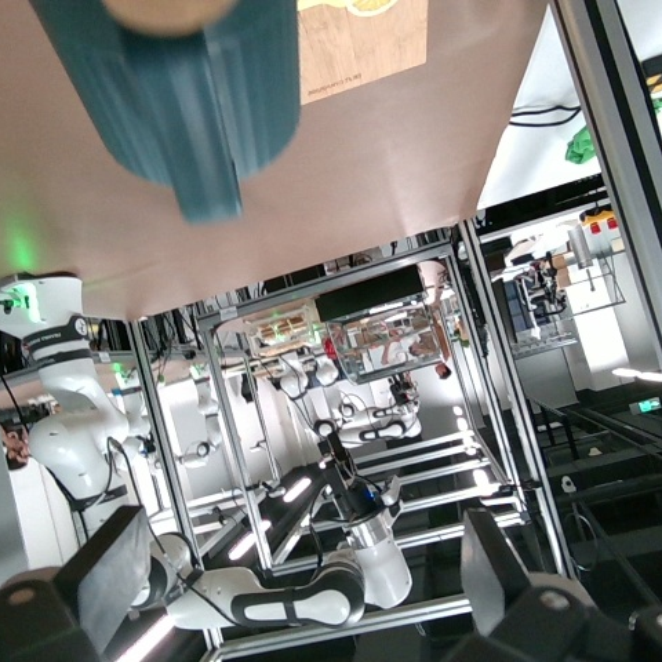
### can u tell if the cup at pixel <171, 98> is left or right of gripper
My answer: left.

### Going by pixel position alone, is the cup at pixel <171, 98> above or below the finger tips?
In the picture, the cup at pixel <171, 98> is above the finger tips.

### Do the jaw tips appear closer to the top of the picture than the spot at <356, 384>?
No.

